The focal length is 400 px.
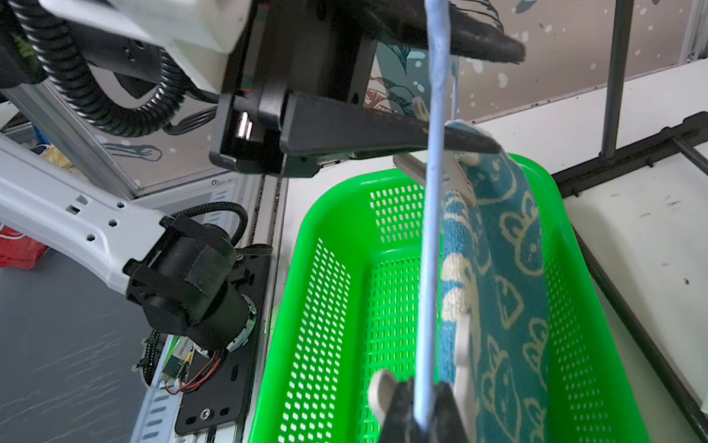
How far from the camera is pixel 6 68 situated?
21.5 centimetres

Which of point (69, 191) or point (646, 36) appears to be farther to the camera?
point (646, 36)

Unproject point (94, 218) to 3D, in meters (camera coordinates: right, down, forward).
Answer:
(-0.220, -0.006, 0.392)

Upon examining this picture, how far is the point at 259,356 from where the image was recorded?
0.484m

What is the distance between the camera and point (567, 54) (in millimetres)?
603

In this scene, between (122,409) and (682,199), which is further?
(122,409)

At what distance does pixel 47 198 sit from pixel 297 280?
0.700 feet

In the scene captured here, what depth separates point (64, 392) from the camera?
1.769 feet

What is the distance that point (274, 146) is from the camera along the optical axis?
6.58 inches

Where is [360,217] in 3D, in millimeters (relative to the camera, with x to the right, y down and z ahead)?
(11, -7, 474)

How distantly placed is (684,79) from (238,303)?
27.17 inches

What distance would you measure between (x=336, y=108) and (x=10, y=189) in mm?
351

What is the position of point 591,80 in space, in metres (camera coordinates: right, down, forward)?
(0.426, -0.235, 0.633)

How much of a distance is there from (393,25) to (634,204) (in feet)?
1.375

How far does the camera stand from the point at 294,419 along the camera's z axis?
1.146 feet

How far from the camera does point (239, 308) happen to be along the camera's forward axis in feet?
1.576

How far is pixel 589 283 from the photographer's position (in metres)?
0.293

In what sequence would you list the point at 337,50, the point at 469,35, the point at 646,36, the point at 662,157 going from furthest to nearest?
1. the point at 646,36
2. the point at 662,157
3. the point at 337,50
4. the point at 469,35

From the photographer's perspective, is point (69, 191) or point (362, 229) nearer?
point (69, 191)

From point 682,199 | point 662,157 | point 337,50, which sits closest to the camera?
point 337,50

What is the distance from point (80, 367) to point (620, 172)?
0.691 meters

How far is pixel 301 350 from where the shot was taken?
37.5cm

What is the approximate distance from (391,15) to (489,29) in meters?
0.037
